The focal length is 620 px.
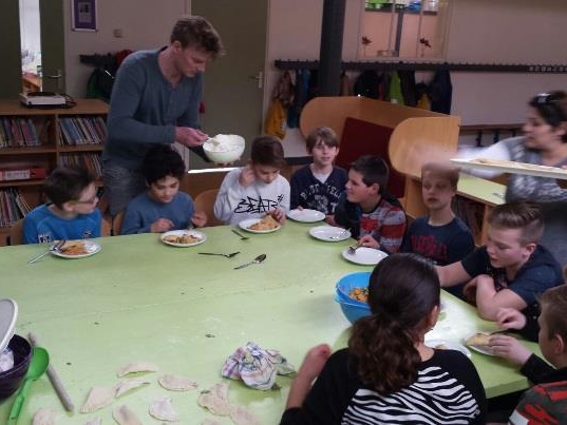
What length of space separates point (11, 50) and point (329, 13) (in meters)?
3.30

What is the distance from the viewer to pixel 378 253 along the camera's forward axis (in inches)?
91.6

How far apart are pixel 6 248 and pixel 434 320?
1.63 meters

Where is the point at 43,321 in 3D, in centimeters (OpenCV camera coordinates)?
(-68, 31, 173)

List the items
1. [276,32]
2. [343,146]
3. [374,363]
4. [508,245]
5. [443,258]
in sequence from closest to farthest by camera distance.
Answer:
[374,363], [508,245], [443,258], [343,146], [276,32]

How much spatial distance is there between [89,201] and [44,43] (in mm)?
4082

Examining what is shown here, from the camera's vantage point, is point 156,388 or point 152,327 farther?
point 152,327

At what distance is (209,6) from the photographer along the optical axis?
20.0 ft

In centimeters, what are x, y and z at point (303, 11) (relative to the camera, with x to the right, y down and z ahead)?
(21, -216, 662)

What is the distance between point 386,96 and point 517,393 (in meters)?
5.63

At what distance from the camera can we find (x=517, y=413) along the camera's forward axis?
1412 mm

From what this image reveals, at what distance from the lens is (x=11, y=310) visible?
1.36m

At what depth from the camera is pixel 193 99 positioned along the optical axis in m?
2.97

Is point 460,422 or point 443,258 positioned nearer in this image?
point 460,422

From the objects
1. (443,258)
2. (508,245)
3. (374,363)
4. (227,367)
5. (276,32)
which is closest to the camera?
(374,363)

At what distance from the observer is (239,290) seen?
6.59ft

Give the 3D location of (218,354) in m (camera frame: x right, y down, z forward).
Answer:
(-0.17, 0.37, 1.60)

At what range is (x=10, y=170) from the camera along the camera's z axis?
4721 mm

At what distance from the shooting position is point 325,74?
488 centimetres

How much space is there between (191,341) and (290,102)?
523 centimetres

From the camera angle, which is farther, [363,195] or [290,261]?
[363,195]

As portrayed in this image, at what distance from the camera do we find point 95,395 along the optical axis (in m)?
1.37

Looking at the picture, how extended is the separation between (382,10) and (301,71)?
139cm
